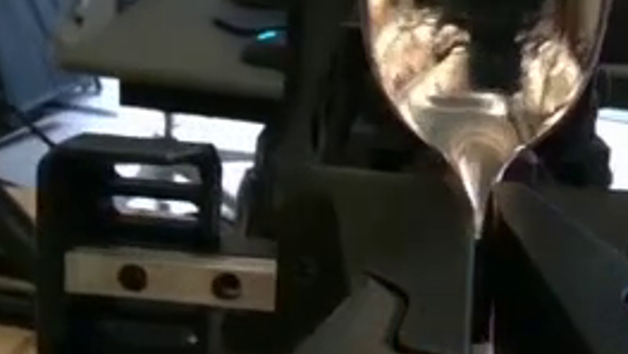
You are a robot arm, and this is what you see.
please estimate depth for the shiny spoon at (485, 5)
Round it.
11 cm
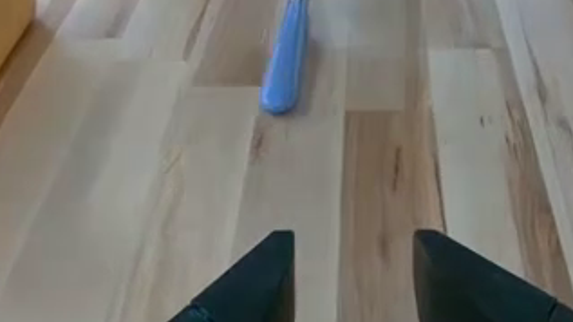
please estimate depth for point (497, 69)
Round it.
30 cm
